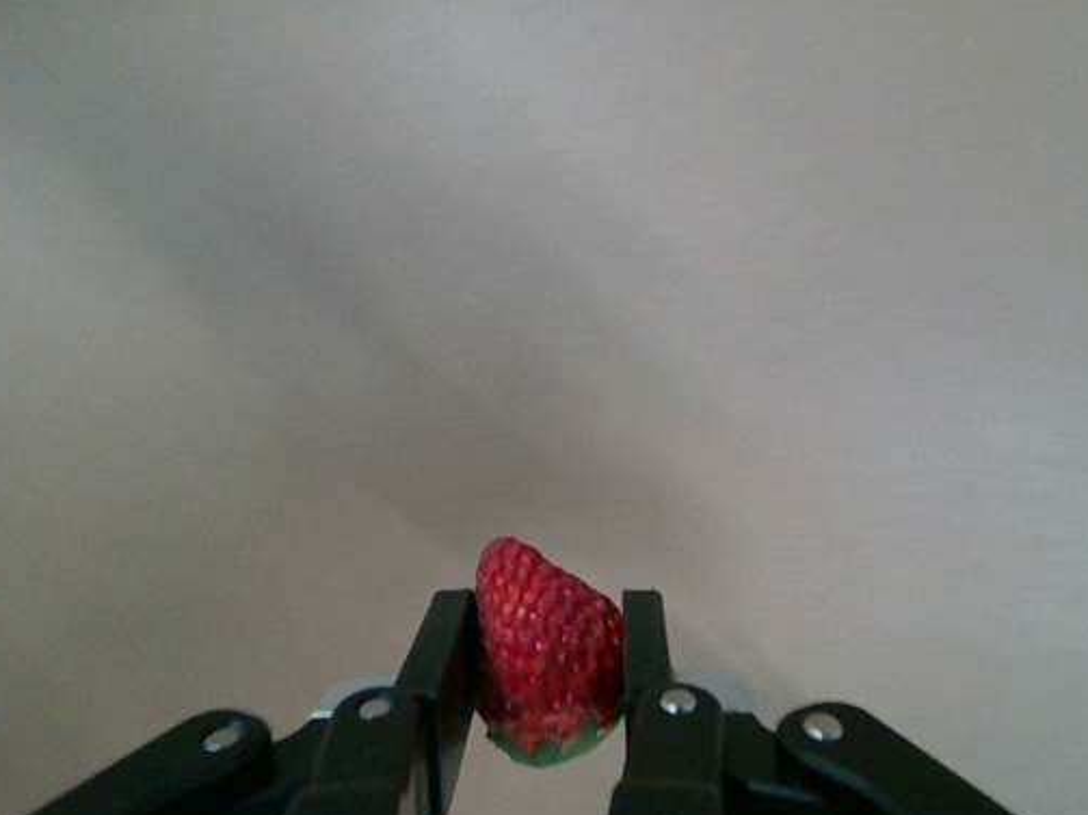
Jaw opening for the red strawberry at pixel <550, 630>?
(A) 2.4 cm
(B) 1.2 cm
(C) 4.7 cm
A
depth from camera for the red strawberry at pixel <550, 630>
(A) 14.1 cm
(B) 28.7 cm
A
